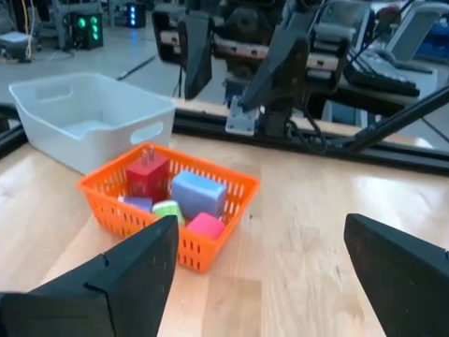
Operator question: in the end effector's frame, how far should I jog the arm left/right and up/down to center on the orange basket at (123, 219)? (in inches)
left: 4.5 inches, then down: 3.4 inches
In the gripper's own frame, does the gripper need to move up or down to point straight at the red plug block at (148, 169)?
down
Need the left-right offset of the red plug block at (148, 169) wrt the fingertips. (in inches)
left: 3.9 inches
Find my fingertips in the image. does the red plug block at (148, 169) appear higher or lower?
higher
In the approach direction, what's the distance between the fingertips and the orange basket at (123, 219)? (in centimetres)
15.8 centimetres
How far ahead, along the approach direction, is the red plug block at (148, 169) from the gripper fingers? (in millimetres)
204 millimetres
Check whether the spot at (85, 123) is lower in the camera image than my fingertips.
no
